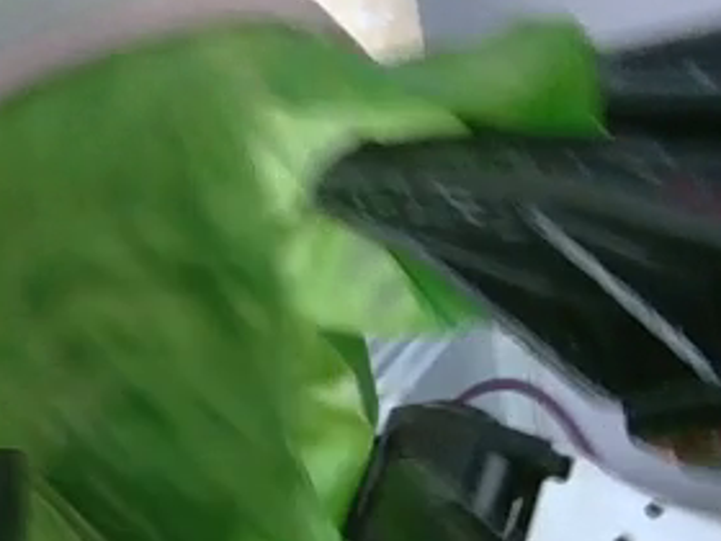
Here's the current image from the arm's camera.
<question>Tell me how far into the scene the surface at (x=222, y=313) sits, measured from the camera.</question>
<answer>14.0 centimeters</answer>
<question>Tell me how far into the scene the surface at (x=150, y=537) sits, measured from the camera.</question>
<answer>14.6 centimeters</answer>
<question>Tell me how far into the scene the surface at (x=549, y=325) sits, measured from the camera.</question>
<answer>20.0 centimeters</answer>
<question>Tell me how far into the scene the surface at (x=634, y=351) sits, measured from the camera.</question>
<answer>19.9 centimeters</answer>
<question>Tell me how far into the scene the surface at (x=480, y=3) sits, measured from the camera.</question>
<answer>74.2 centimeters</answer>
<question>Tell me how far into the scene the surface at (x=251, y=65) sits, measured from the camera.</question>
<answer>14.3 centimeters</answer>
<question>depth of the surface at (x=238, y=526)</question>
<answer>14.5 centimeters</answer>
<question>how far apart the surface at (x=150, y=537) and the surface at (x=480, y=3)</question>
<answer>63.8 centimeters</answer>
